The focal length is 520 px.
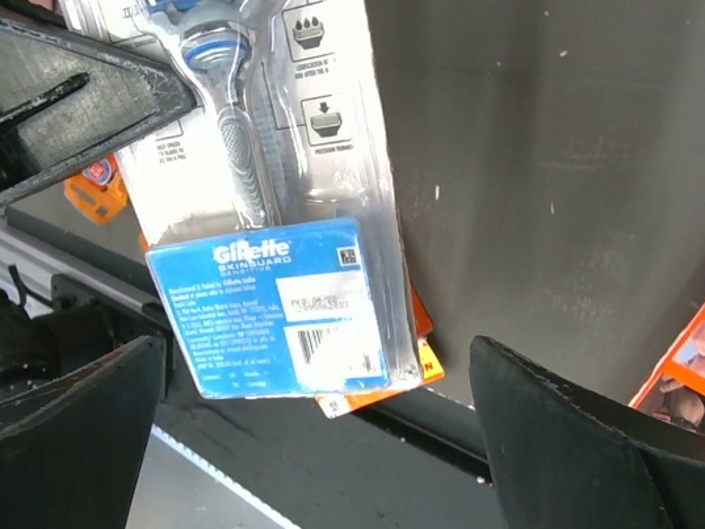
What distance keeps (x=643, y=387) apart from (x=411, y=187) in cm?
15.4

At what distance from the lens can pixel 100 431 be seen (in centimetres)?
10.3

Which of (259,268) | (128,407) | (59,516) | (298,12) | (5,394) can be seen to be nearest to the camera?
(59,516)

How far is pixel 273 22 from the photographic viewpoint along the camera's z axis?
0.160 meters

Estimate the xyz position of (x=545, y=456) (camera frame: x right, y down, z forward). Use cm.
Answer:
(3.7, 3.7, 10.0)

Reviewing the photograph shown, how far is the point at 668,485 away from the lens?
2.59 inches

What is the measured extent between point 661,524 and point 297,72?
0.148m

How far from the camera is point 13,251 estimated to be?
0.601 metres

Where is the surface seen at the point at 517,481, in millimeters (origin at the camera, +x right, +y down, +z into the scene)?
(37, 48, 114)

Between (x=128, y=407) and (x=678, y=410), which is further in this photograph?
(x=678, y=410)

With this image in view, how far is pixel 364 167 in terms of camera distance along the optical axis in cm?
17.2

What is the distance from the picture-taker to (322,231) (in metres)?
0.171

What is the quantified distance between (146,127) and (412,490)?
0.271m

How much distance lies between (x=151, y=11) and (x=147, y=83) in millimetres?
22

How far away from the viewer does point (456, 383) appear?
304mm

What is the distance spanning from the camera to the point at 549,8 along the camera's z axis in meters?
0.245

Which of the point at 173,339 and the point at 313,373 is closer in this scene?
the point at 313,373

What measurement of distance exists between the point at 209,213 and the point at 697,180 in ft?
0.669

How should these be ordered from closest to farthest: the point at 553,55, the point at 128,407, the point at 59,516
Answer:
the point at 59,516, the point at 128,407, the point at 553,55

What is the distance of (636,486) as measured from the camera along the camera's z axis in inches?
2.84

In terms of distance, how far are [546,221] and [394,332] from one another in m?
0.116

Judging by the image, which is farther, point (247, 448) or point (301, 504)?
point (247, 448)

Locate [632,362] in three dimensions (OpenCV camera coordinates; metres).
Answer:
(0.134, 0.047, 0.250)
